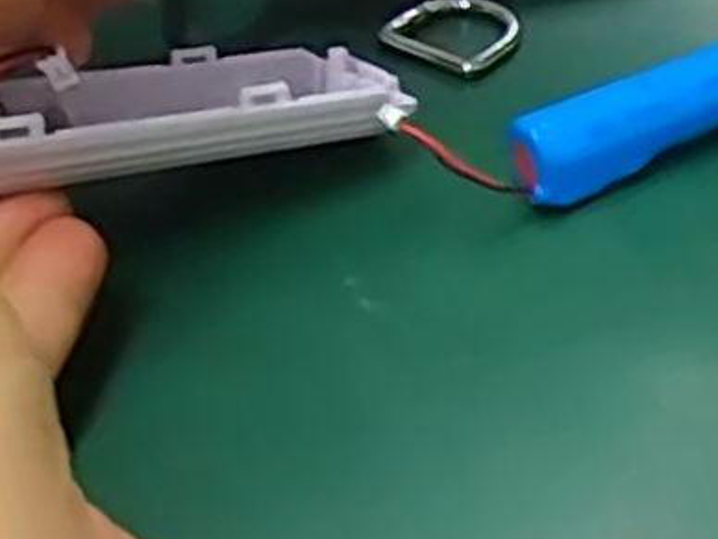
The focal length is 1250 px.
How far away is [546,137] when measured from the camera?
0.855ft

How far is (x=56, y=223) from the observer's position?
242 millimetres

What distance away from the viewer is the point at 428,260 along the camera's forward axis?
0.26m

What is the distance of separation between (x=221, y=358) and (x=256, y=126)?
0.158 feet

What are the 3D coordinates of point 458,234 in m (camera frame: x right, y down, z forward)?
(0.021, -0.008, 0.265)

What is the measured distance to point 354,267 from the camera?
26.0cm

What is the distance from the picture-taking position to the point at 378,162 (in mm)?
278

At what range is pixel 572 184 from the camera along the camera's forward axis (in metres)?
0.26

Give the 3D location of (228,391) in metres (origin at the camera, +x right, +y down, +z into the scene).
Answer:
(-0.024, 0.022, 0.245)

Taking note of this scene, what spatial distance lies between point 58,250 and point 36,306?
1.5cm

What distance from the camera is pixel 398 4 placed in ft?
1.09

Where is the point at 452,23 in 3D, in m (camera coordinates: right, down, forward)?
(0.025, -0.067, 0.334)

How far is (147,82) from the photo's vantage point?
0.943 feet

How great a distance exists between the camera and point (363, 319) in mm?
254
